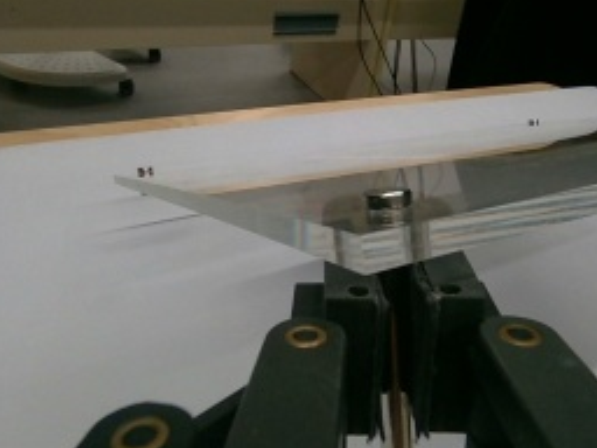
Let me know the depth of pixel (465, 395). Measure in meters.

Roughly 0.078 m

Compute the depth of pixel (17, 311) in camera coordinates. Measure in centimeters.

Roughly 24.2 cm

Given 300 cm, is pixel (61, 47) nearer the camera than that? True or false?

True

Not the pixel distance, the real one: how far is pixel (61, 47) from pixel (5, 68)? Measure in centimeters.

Roughly 48.4 cm

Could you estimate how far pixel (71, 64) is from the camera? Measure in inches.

Roughly 64.2 in

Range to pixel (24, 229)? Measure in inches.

Roughly 11.3 in

